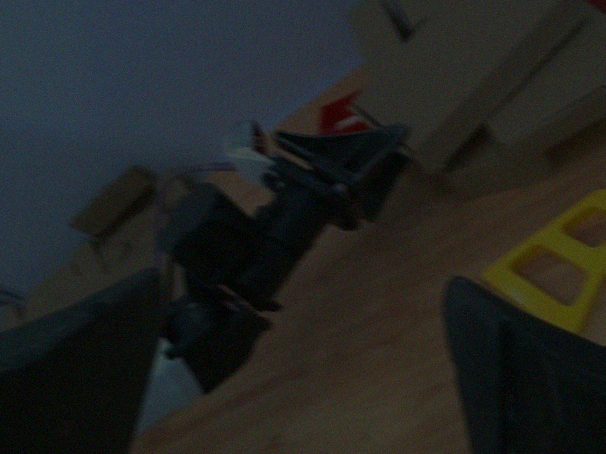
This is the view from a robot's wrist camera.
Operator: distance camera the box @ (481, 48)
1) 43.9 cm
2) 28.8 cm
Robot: 1)
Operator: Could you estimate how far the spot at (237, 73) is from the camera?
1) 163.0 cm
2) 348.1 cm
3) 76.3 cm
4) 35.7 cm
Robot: 3)
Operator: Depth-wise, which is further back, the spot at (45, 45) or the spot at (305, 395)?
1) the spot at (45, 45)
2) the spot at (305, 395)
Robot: 1)
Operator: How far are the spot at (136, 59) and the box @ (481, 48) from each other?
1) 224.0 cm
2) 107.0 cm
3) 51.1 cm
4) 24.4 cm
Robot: 3)
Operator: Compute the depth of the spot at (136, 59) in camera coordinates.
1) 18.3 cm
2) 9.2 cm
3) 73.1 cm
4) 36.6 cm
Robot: 3)
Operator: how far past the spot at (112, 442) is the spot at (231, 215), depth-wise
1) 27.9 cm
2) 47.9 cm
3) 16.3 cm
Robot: 1)
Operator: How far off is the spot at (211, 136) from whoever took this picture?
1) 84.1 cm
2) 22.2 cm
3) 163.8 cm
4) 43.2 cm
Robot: 1)
